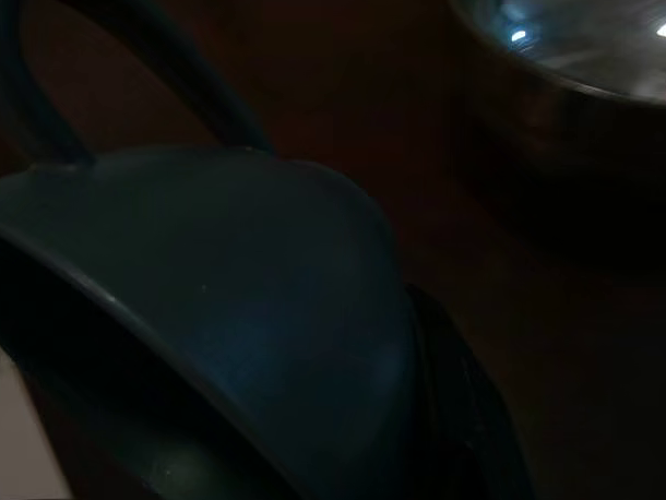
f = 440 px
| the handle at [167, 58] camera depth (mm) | 73 |
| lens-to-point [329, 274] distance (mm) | 62 |
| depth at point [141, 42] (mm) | 70 |
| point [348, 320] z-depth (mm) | 61 |
